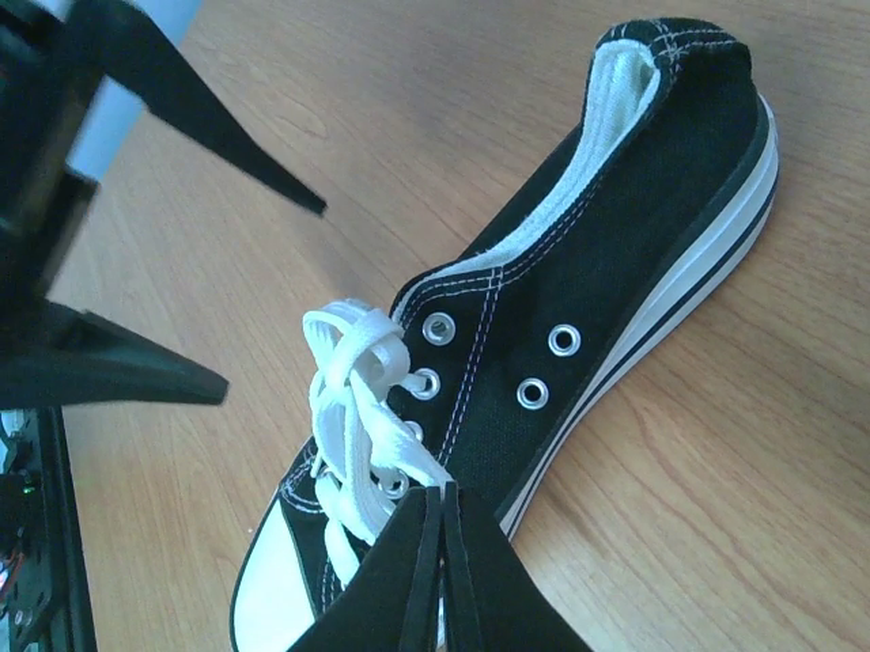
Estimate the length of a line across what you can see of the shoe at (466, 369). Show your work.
Real size ≈ 24.0 cm
Edges: (236, 585), (759, 96)
Size in the image = √((759 − 236)² + (585 − 96)²) = 716 px
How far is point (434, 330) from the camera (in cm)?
15.4
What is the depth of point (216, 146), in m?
0.162
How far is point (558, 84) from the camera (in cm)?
21.8
